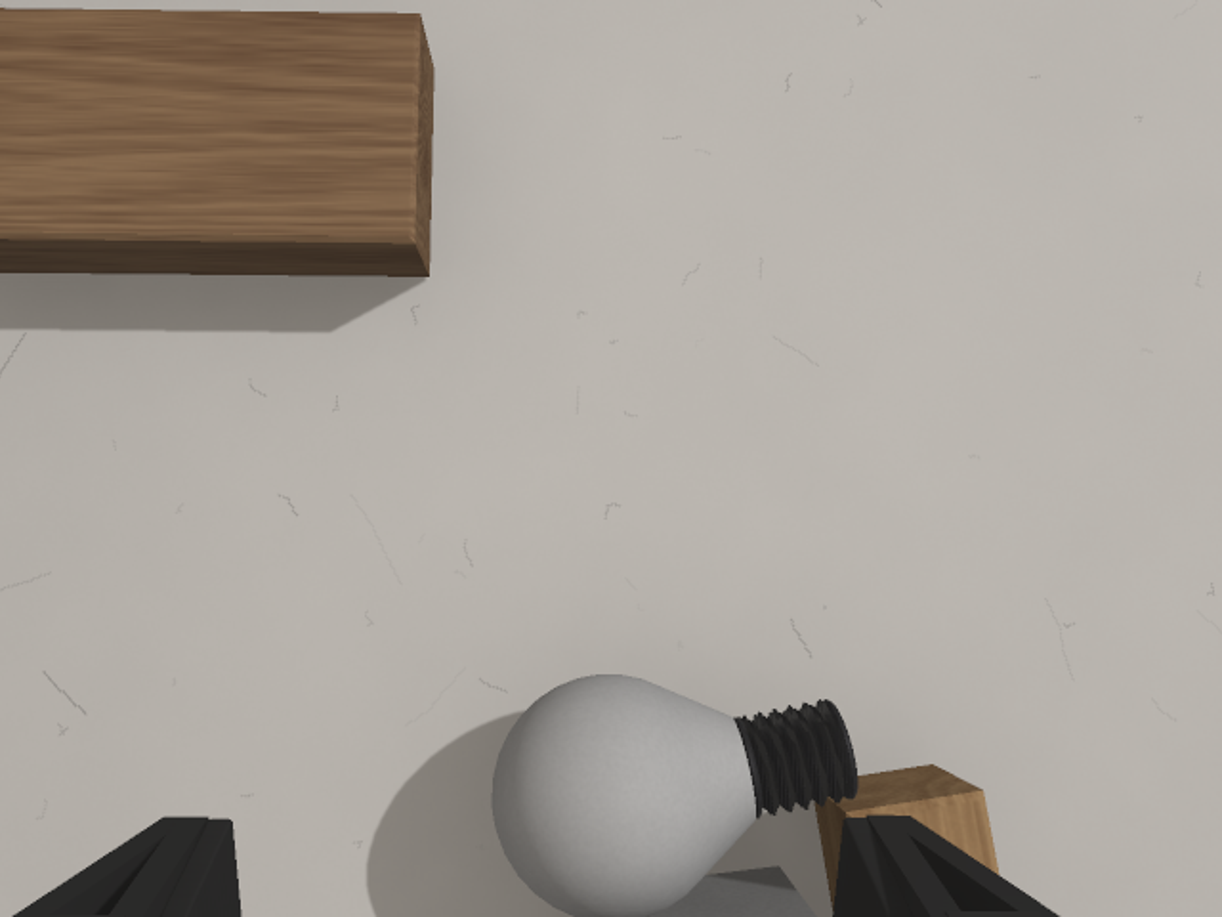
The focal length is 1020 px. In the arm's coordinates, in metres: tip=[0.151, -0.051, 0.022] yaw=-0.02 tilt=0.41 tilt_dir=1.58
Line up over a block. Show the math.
Block: at (174, 142)
Spot straight below the gripper: (545, 772)
Error right in the picture ≈ -0.065 m
Error up in the picture ≈ 0.104 m
Picture right, in the arm's axes = (cos(yaw), sin(yaw)) = (cos(-0.02), sin(-0.02)) = (1.000, -0.020)
Picture up, in the arm's axes = (-sin(yaw), cos(yaw)) = (0.020, 1.000)
Move = error right · picture right + error up · picture up = -0.065 · (1.000, -0.020) + 0.104 · (0.020, 1.000) = (-0.063, 0.105) m
Target = tip + move = (0.151, -0.051) + (-0.063, 0.105) = (0.088, 0.054) m
Distance to move = √((-0.063)² + 0.105²) = 0.122 m
Lined up before moving (within 0.02 m)? 0.122 ≥ 0.02, so no
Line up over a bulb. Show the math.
Bulb: at (650, 789)
Spot straight below the gripper: (545, 772)
Error right in the picture ≈ 0.015 m
Error up in the picture ≈ -0.003 m
Picture right, in the arm's axes = (cos(yaw), sin(yaw)) = (cos(-0.02), sin(-0.02)) = (1.000, -0.020)
Picture up, in the arm's axes = (-sin(yaw), cos(yaw)) = (0.020, 1.000)
Move = error right · picture right + error up · picture up = 0.015 · (1.000, -0.020) + (-0.003) · (0.020, 1.000) = (0.015, -0.003) m
Target = tip + move = (0.151, -0.051) + (0.015, -0.003) = (0.166, -0.054) m
Distance to move = √(0.015² + (-0.003)²) = 0.015 m
Lined up before moving (within 0.02 m)? 0.015 < 0.02, so yes
